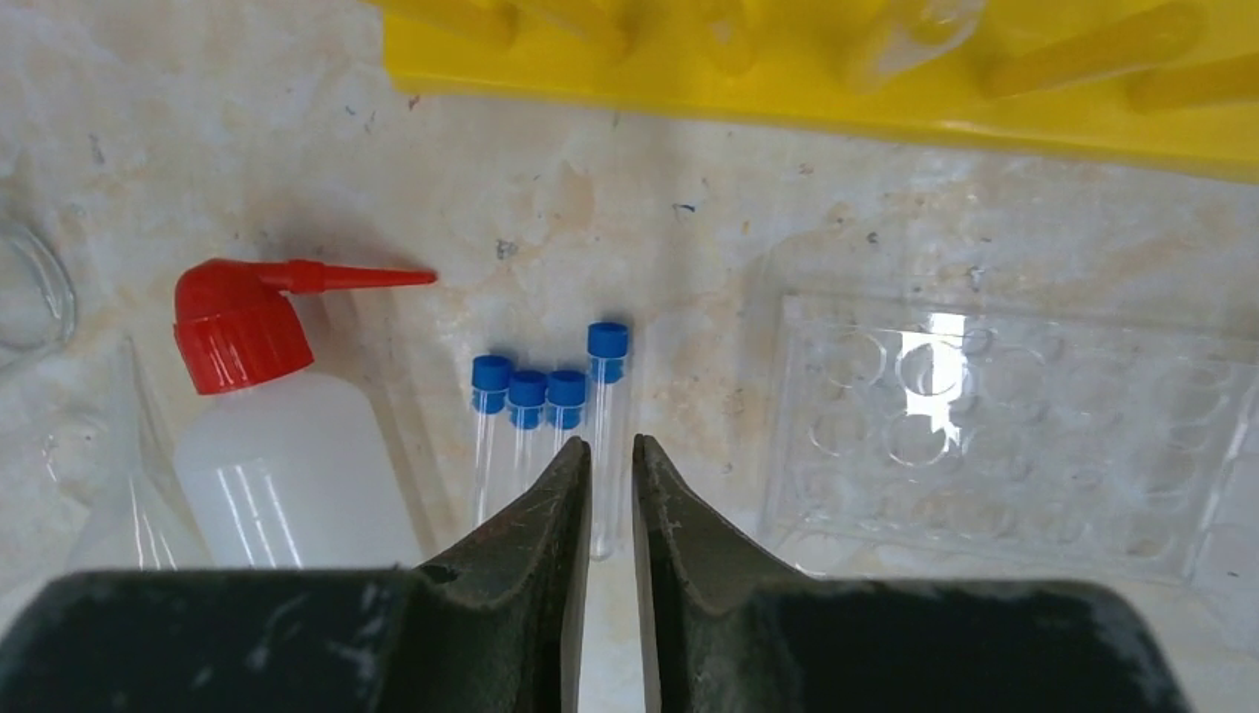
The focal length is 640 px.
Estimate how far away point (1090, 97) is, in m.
0.150
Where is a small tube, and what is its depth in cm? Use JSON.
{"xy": [609, 334], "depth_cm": 19.6}
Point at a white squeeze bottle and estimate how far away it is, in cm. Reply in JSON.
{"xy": [281, 456], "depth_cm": 18.8}
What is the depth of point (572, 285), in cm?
20.3
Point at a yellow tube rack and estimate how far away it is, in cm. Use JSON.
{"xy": [1112, 80], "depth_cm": 14.7}
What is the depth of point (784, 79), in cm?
16.1
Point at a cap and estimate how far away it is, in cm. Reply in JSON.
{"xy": [492, 367], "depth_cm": 20.8}
